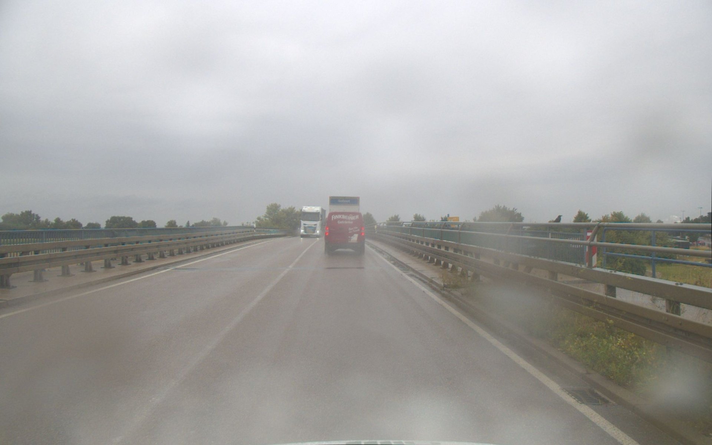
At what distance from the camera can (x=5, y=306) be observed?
10.1 metres

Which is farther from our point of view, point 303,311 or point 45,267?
point 45,267

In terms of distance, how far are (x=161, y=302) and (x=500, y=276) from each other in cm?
636

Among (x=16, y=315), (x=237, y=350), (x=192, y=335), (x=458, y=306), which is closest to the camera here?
(x=237, y=350)

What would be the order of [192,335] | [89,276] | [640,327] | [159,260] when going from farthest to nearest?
[159,260]
[89,276]
[192,335]
[640,327]

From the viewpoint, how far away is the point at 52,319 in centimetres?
900

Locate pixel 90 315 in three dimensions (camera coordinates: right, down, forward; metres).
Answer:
(-4.32, 1.46, 9.53)

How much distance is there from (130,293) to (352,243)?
1452 cm

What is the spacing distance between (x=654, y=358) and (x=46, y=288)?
36.5 ft

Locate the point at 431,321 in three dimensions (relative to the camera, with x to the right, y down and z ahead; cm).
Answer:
(108, 150, 920)

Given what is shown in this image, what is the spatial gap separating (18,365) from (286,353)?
277 centimetres

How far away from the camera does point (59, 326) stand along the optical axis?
8.55m

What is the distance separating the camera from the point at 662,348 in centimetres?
581

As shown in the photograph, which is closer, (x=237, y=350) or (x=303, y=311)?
(x=237, y=350)

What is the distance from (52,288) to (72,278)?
1.81 meters

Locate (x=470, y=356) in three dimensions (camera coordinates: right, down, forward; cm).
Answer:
(123, 148, 677)

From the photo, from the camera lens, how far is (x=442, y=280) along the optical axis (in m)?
13.4

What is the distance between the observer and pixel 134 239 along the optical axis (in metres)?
19.0

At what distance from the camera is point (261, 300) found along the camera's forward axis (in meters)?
11.3

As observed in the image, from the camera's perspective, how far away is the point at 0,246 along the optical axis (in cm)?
1311

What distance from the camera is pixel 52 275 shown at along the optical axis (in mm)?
13842

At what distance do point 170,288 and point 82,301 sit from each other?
8.11ft

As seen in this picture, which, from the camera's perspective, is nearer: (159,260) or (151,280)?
(151,280)
